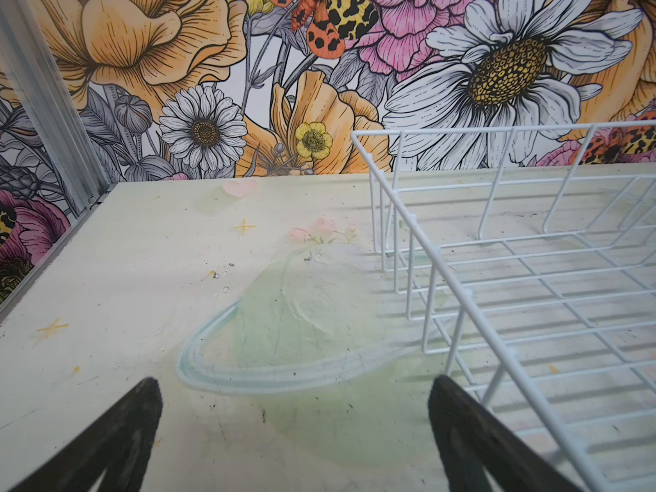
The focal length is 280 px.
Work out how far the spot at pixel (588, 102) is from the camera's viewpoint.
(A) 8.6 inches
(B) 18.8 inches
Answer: B
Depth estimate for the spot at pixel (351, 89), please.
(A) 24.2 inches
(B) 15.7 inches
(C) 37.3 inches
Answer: B
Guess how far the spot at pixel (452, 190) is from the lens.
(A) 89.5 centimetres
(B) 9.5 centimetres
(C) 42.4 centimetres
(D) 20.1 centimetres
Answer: C
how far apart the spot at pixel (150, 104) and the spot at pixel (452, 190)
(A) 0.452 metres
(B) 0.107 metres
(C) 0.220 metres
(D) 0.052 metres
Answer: A
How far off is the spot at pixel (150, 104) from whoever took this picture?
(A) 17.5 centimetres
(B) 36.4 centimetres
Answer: B
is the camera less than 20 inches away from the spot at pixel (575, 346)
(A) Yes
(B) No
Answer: A
